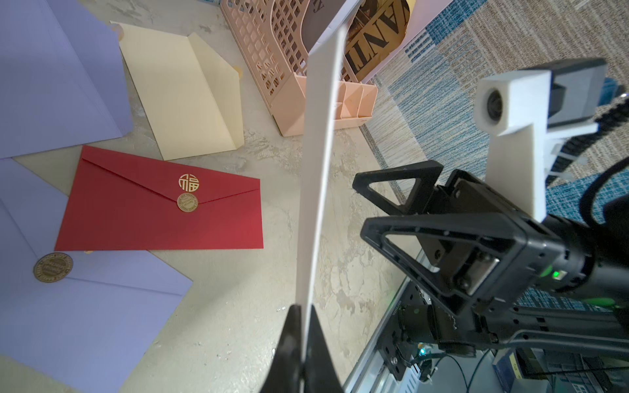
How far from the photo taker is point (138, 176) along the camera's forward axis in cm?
26.7

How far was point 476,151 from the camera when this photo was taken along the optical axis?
1.792ft

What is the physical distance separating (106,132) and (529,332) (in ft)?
1.912

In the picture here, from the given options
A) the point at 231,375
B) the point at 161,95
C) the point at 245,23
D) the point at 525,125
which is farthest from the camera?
the point at 245,23

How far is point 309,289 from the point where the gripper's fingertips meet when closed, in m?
0.022

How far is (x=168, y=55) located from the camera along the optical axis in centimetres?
35.7

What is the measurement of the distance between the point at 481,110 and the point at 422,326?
0.402 m

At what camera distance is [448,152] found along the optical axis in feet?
1.929

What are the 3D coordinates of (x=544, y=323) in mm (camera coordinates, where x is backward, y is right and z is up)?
(-284, 311, -161)

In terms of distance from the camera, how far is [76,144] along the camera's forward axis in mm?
243

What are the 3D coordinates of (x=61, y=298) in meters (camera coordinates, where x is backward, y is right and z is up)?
(-0.197, -0.218, -0.091)

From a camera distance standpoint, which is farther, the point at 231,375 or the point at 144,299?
the point at 231,375

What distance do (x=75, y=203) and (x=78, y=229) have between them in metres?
0.026

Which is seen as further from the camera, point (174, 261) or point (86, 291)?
point (174, 261)

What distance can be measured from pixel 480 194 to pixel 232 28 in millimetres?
529

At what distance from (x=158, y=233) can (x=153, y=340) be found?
10.3cm

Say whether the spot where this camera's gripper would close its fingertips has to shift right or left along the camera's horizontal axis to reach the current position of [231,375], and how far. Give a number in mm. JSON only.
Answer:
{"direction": "left", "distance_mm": 83}

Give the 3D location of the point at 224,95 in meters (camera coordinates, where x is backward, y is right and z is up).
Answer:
(-0.379, -0.137, 0.153)

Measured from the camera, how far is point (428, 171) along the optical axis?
7.88 inches

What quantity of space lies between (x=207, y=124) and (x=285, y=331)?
34.6 centimetres

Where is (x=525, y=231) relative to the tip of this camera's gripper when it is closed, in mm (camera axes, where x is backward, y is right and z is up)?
(-27, 123, 29)

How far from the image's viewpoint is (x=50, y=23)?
0.270m

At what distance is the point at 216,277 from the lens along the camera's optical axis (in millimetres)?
279

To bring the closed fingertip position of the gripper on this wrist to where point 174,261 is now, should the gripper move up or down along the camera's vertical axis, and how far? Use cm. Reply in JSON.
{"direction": "down", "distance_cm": 2.7}

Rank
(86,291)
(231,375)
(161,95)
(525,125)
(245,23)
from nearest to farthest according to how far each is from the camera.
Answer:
(525,125), (86,291), (231,375), (161,95), (245,23)

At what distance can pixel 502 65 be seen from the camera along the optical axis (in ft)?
1.550

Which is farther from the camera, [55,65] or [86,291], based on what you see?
[55,65]
